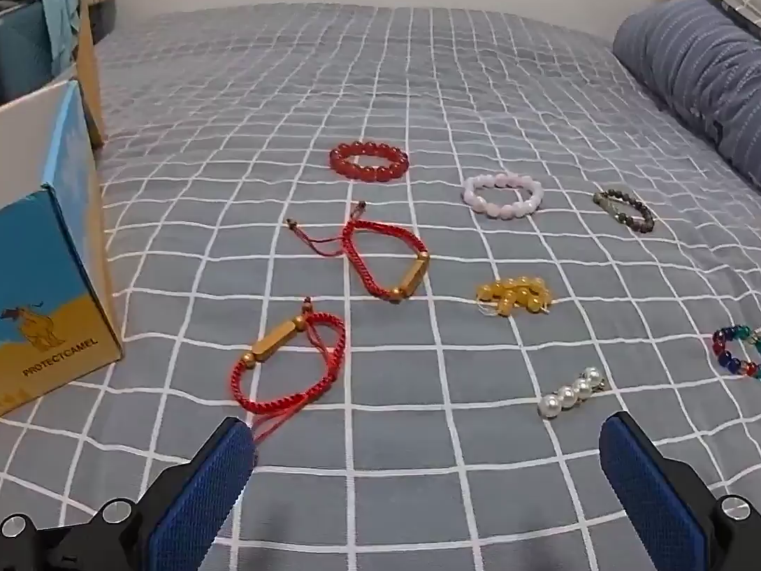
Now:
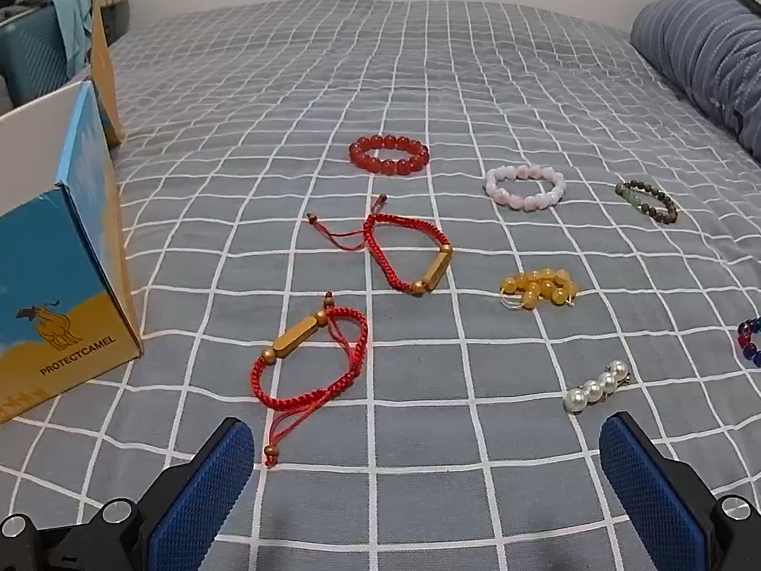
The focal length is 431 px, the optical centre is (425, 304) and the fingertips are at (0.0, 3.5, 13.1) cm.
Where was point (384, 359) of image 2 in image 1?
[362, 364]
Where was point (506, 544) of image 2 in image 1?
[482, 545]
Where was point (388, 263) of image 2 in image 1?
[366, 269]
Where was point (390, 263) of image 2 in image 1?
[368, 269]
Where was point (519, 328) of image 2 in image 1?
[495, 334]
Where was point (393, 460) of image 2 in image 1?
[370, 463]
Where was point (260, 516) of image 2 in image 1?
[240, 517]
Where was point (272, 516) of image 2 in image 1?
[252, 518]
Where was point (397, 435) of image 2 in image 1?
[374, 439]
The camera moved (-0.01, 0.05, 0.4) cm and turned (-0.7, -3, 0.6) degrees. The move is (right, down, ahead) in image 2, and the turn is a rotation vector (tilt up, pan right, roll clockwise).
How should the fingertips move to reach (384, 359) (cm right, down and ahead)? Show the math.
In image 1: (362, 364)
Lens distortion: small
Corrected for the turn = (362, 364) rotated by (0.7, 3, -0.6) degrees = (386, 359)
Parallax in x = 386 − 384 = 2 px, too small to triangulate
Depth by eye ≈ 22.2 cm
Right of the camera = (x − centre x) × depth ÷ focal length = (384 − 425) × 22.2 ÷ 431 = -2.1 cm
Down from the camera = (y − centre y) × depth ÷ focal length = (359 − 304) × 22.2 ÷ 431 = 2.8 cm
From the fingertips = (right, down, depth) − fingertips = (-2.1, 2.8, 22.2) − (0.0, 3.5, 13.1) = (-2.1, -0.7, 9.1) cm
Would closing now pinch that exact spot? no
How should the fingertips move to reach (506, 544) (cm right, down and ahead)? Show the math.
In image 1: (482, 545)
Lens distortion: too large to triangulate
Depth by eye ≈ 15.2 cm
Right of the camera ≈ 3.3 cm
Down from the camera ≈ 9.6 cm
From the fingertips = (right, down, depth) − fingertips = (3.3, 9.6, 15.2) − (0.0, 3.5, 13.1) = (3.3, 6.1, 2.1) cm
Would closing now pinch that exact spot? no
